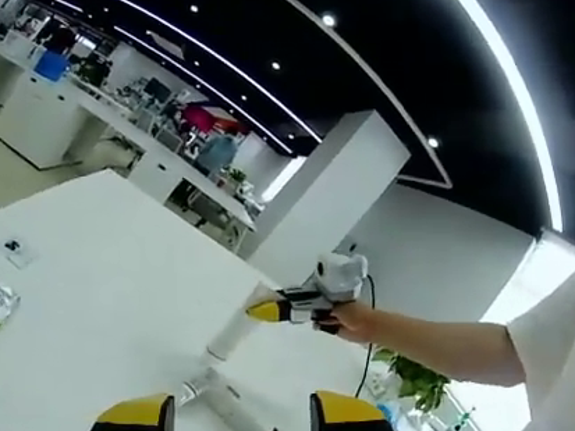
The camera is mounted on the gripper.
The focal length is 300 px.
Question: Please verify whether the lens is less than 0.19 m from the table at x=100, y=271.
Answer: No

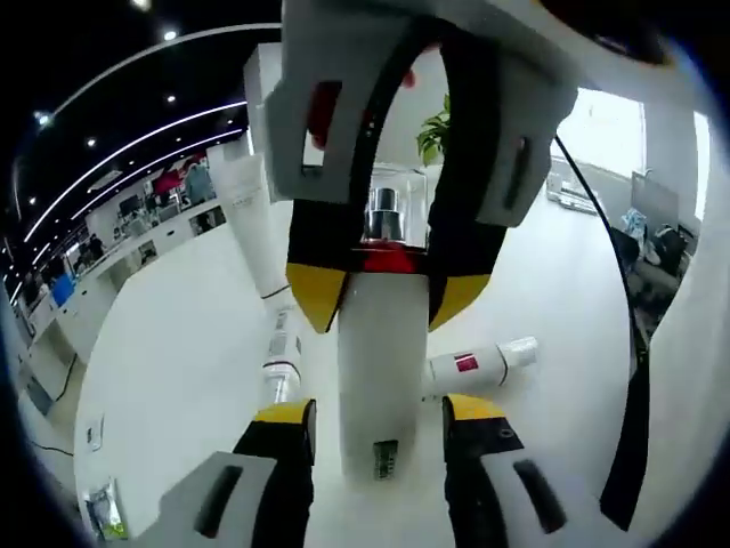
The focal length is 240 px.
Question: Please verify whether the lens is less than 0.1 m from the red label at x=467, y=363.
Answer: No

